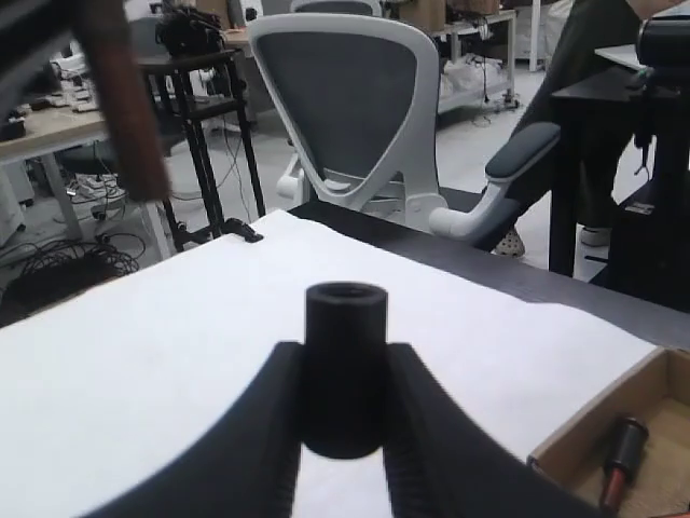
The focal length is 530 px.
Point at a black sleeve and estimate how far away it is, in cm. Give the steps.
Location: (345, 313)
Endpoints: (341, 459), (350, 282)
Apparent span = sqrt((350 - 341)**2 + (459 - 282)**2) = 177 px
Actual span ~ 3.6 cm
Depth = focal length * actual span / apparent span = 530 * 3.6 / 177 = 10.8 cm
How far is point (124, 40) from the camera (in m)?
0.095
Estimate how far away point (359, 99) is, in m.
1.069
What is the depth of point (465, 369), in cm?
44.5
